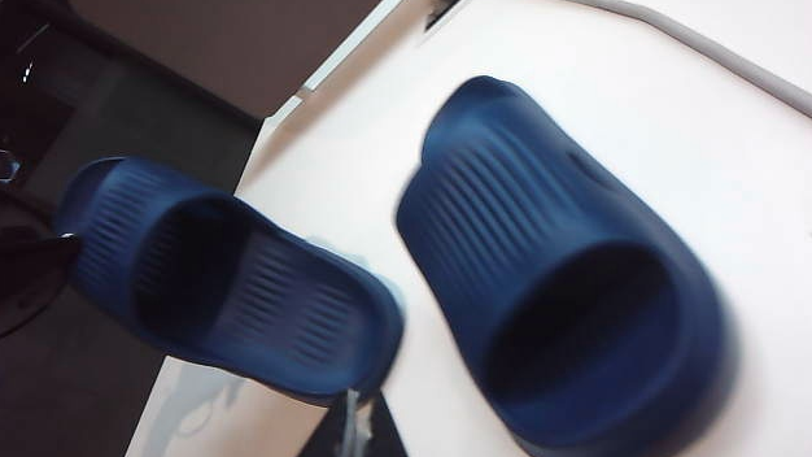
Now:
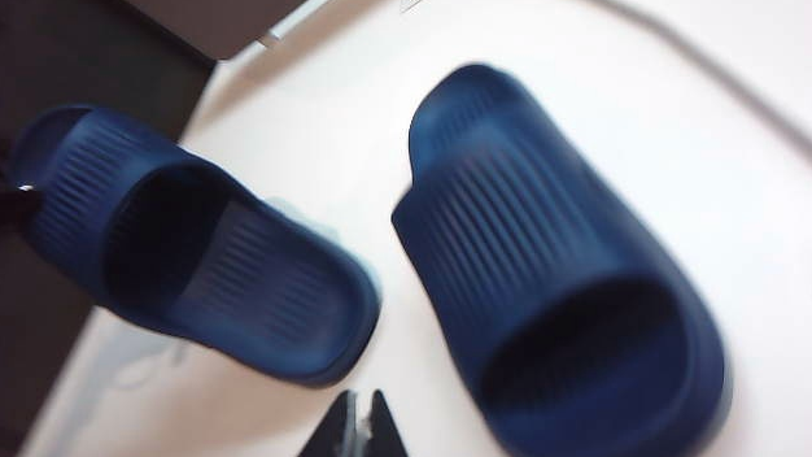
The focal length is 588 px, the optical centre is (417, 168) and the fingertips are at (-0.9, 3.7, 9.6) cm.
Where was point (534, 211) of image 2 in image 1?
[517, 193]
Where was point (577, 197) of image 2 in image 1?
[558, 174]
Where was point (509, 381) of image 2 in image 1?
[517, 372]
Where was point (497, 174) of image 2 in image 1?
[480, 164]
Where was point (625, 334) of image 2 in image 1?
[622, 307]
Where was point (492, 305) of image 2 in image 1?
[487, 293]
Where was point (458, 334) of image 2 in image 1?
[461, 326]
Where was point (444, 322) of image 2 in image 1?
[450, 319]
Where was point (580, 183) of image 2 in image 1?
[561, 161]
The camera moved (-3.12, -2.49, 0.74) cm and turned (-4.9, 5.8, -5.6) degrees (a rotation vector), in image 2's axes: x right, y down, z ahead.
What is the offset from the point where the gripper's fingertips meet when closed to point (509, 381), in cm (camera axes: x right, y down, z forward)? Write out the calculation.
Match in image 1: (517, 372)
Lens distortion: small
Corrected for the turn = (517, 372) rotated by (4.9, -5.8, 5.6) degrees = (438, 321)
Disparity in x = 438 - 509 = -71 px
Pixels from centre = 438 - 417 = 21 px
Depth = (focal length * move right - pixels from centre * move ahead) / disparity = (588 * (-3.12) - 21 * 0.74) / (-71) = (-1834.56 - 15.54) / (-71) = -1850.1 / (-71) = 26.1 cm
Right of the camera = (x - centre x) * depth / focal length = (509 - 417) * 26.1 / 588 = 4.1 cm
Down from the camera = (y - centre y) * depth / focal length = (381 - 168) * 26.1 / 588 = 9.5 cm
Offset = (right, down, depth) - fingertips = (4.1, 9.5, 26.1) - (-0.9, 3.7, 9.6) = (5.0, 5.8, 16.5) cm
Between the fingers? no
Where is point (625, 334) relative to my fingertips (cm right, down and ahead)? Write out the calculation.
Match in image 1: (622, 307)
Lens distortion: small
Corrected for the turn = (622, 307) rotated by (4.9, -5.8, 5.6) degrees = (543, 267)
Disparity in x = 543 - 625 = -82 px
Pixels from centre = 543 - 417 = 126 px
Depth = (focal length * move right - pixels from centre * move ahead) / disparity = (588 * (-3.12) - 126 * 0.74) / (-82) = (-1834.56 - 93.24) / (-82) = -1927.8 / (-82) = 23.5 cm
Right of the camera = (x - centre x) * depth / focal length = (625 - 417) * 23.5 / 588 = 8.3 cm
Down from the camera = (y - centre y) * depth / focal length = (334 - 168) * 23.5 / 588 = 6.6 cm
Offset = (right, down, depth) - fingertips = (8.3, 6.6, 23.5) - (-0.9, 3.7, 9.6) = (9.2, 2.9, 13.9) cm
Between the fingers? no
